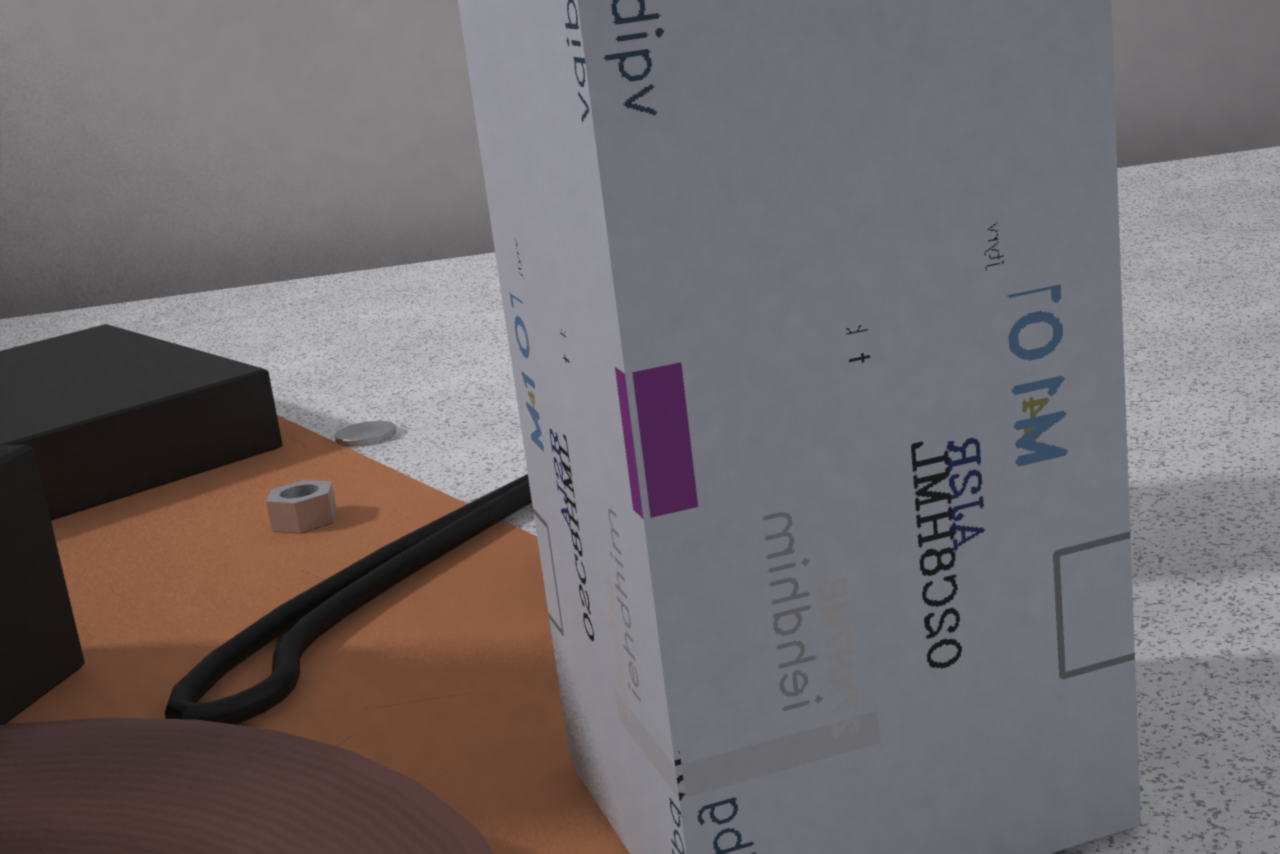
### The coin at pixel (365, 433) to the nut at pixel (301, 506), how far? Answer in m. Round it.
0.08m

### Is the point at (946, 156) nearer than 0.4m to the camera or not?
yes

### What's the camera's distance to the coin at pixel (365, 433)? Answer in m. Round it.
0.51m

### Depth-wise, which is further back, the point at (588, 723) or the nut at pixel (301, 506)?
the nut at pixel (301, 506)

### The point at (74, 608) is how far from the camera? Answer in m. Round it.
0.40m

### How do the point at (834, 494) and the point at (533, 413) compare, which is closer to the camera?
the point at (834, 494)

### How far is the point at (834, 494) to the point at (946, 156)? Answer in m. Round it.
0.05m

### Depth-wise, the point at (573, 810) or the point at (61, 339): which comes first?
the point at (573, 810)

